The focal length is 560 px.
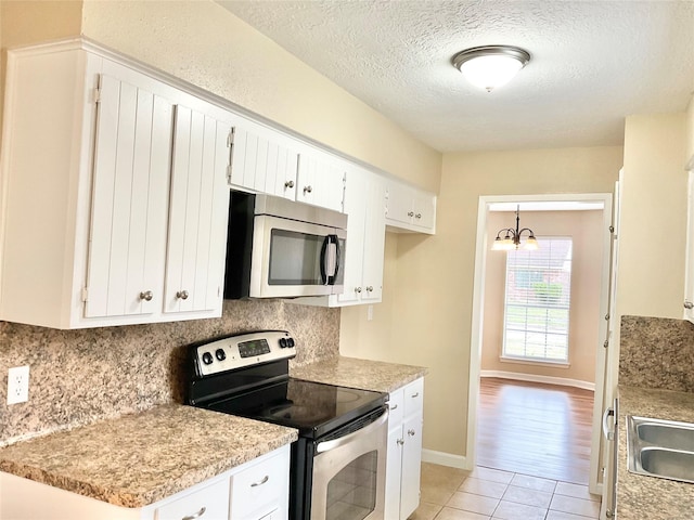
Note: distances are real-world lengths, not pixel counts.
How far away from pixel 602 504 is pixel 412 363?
5.45ft

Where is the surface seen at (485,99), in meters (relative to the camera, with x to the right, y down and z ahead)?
(0.75, -0.87, 3.06)

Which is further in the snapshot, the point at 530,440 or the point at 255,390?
the point at 530,440

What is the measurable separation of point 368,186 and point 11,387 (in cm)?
217

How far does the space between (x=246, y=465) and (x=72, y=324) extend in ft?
2.29

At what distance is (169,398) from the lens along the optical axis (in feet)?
7.66

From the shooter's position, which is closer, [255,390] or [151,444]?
[151,444]

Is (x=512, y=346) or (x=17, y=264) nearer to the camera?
(x=17, y=264)

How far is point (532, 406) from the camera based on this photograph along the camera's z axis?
6.59 meters

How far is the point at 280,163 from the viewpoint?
2512 millimetres

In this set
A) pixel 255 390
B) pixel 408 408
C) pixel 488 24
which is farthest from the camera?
pixel 408 408

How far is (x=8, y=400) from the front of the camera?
5.68 ft

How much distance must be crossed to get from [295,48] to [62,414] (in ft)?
5.65

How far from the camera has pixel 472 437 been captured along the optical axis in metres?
4.40

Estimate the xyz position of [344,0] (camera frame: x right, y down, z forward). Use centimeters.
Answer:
(-1, -94, 204)

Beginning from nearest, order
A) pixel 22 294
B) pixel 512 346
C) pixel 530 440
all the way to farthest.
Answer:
1. pixel 22 294
2. pixel 530 440
3. pixel 512 346

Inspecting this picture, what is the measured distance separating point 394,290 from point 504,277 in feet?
13.6

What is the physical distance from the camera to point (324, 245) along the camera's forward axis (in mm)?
2701

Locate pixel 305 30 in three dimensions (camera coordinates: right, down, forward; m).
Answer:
(-0.17, -0.94, 2.30)

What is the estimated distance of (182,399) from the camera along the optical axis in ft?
7.82

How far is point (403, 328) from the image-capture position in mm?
4637

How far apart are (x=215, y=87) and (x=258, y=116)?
0.94ft

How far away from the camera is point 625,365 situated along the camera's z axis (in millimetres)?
3219
